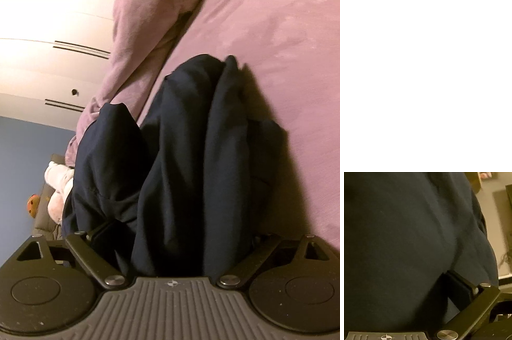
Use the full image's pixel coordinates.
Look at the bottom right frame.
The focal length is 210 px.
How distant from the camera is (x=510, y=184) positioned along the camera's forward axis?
2003mm

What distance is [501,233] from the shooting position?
190.0 centimetres

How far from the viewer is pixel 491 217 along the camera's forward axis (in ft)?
6.501

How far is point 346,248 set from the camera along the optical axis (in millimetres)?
104

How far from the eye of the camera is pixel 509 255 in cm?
181.5

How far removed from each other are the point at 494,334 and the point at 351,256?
7.9cm

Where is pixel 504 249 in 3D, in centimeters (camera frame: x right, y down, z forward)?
(71.5, -4.4, 185.0)

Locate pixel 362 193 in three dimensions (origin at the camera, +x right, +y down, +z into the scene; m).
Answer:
(-0.037, -0.036, 0.111)

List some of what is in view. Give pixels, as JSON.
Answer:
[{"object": "large dark navy garment", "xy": [384, 207]}]

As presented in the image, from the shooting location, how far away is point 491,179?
6.830 feet

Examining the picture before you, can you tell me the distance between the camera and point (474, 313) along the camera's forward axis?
8.2cm

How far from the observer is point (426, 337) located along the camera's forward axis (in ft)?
0.221
